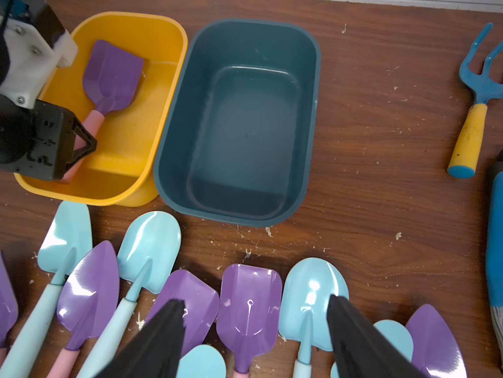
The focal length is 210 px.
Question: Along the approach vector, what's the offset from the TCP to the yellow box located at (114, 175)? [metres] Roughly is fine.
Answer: 0.22 m

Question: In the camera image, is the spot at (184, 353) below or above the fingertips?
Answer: below

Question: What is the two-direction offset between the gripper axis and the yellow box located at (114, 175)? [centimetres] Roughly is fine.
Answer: 20 cm to the left, then 3 cm down

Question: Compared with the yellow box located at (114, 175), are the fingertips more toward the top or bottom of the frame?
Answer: bottom

